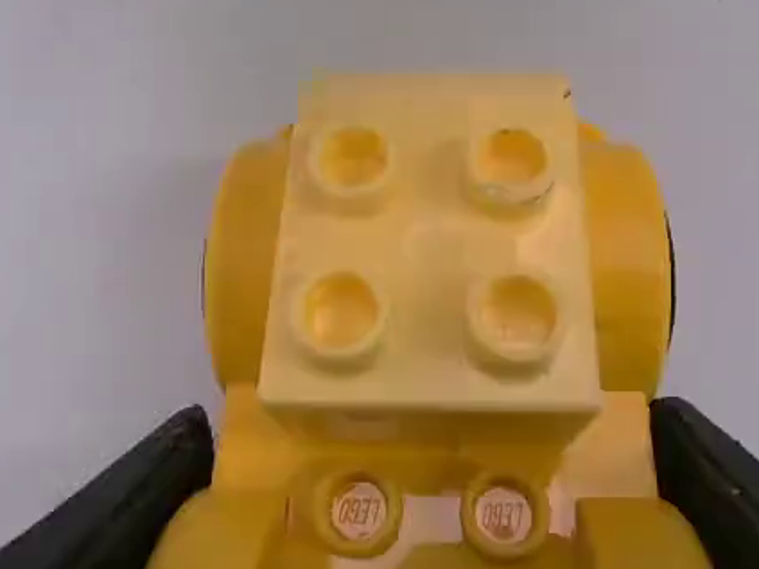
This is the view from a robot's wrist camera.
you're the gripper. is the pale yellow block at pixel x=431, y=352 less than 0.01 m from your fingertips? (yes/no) no
